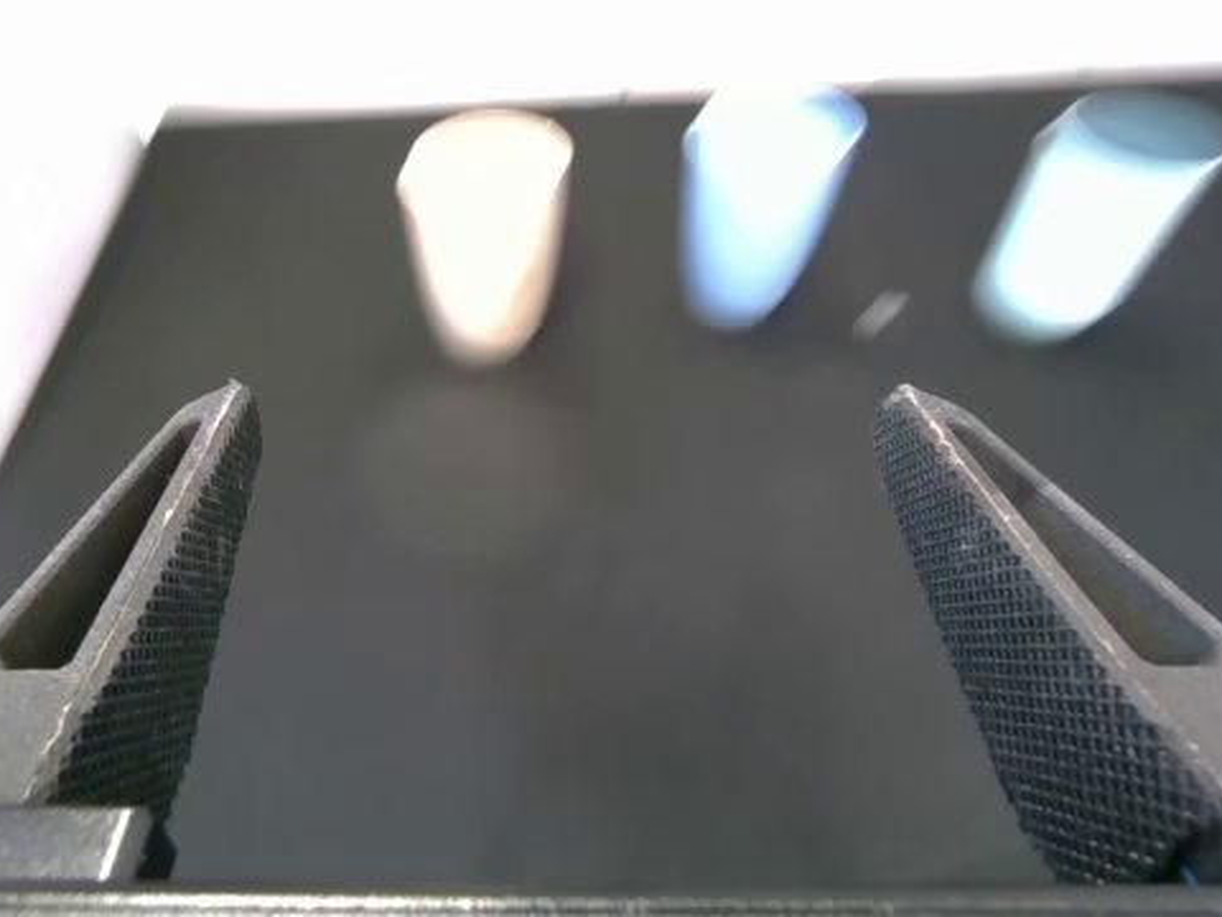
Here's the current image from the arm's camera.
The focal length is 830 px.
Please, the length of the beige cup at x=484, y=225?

13.1 cm end to end.

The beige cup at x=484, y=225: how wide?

Close to 7.9 cm.

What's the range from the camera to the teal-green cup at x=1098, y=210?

About 39.3 cm.

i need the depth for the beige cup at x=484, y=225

Estimated at 38.7 cm.

